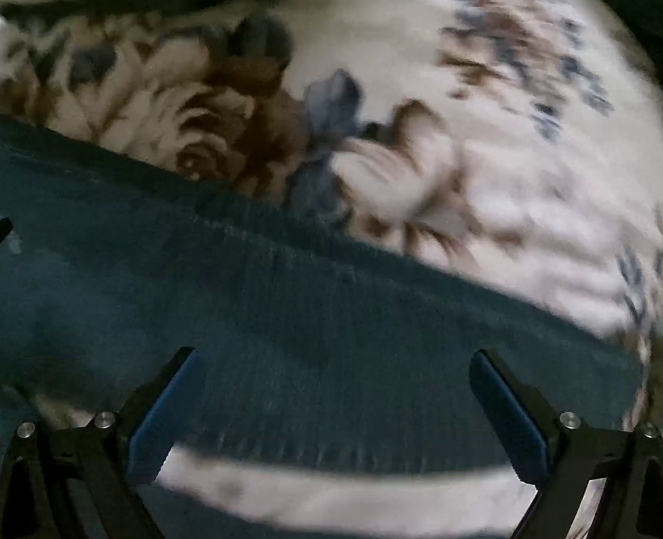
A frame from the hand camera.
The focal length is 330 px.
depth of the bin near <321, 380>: not found
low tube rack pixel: no low tube rack visible
